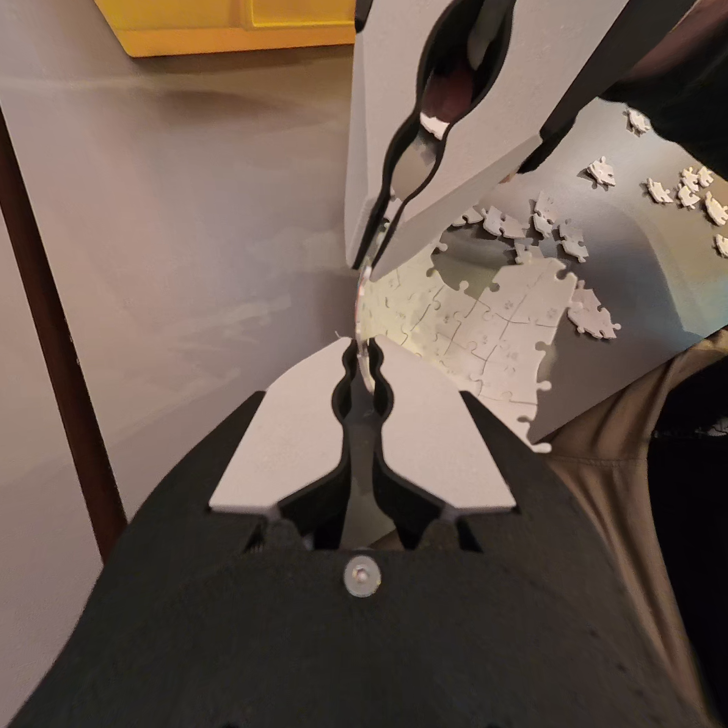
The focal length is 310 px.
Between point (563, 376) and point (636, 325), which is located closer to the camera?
point (563, 376)

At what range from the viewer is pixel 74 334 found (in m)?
0.13

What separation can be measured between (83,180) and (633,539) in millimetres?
424

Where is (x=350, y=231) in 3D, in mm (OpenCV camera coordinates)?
(-5, -47, 108)

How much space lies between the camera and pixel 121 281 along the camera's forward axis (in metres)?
0.14

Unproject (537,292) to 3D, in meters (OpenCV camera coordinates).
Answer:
(0.094, -0.039, 0.166)

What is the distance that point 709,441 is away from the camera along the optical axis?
226 millimetres

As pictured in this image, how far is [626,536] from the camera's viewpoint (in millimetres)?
248

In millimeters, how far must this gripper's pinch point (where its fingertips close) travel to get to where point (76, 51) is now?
210

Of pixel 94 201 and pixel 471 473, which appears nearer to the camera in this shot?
pixel 471 473

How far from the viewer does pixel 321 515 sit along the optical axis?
0.234 feet

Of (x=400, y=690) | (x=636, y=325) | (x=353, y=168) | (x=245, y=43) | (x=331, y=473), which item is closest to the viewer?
(x=400, y=690)

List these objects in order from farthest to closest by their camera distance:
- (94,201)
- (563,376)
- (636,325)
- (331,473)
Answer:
1. (636,325)
2. (563,376)
3. (94,201)
4. (331,473)

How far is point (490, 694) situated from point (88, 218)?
0.686 feet

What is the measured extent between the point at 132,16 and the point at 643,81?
25.4cm

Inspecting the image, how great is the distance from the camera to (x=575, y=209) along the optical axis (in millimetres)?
281

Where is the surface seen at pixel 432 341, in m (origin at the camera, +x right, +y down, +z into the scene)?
(0.041, -0.013, 0.181)

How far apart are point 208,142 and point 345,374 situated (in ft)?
0.54

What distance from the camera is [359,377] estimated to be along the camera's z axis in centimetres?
17.2

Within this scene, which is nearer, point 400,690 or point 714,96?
point 400,690

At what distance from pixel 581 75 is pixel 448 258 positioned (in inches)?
5.26

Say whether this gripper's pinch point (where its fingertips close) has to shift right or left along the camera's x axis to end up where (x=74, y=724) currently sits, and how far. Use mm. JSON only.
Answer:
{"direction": "left", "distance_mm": 35}

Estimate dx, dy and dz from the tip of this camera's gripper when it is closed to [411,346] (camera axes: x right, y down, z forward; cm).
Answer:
(2.8, 0.0, 3.4)

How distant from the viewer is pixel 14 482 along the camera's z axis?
0.12 meters

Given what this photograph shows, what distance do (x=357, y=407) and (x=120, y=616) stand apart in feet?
0.42

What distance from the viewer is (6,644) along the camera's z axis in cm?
11.3

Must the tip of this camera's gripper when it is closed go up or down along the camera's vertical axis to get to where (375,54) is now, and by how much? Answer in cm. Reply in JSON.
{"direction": "up", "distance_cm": 7.9}
